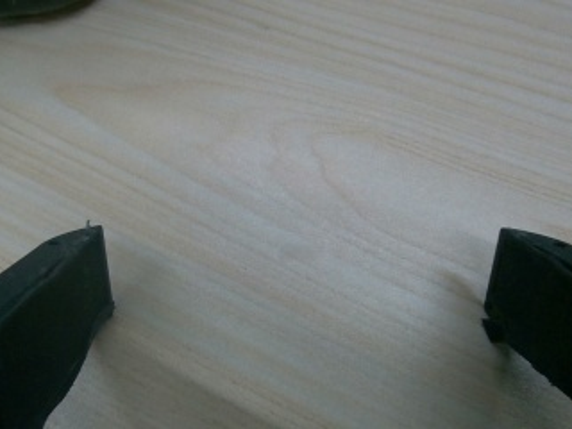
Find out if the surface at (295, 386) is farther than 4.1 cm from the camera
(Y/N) Y
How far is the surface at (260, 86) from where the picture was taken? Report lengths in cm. It's 13.0 cm away.
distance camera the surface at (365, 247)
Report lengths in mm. Approximately 105 mm.
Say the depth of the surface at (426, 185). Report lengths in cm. Looks like 11.5 cm.
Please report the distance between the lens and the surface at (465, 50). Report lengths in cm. Somewhere near 14.2 cm.
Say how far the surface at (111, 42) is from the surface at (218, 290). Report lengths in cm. roughly 10.3 cm
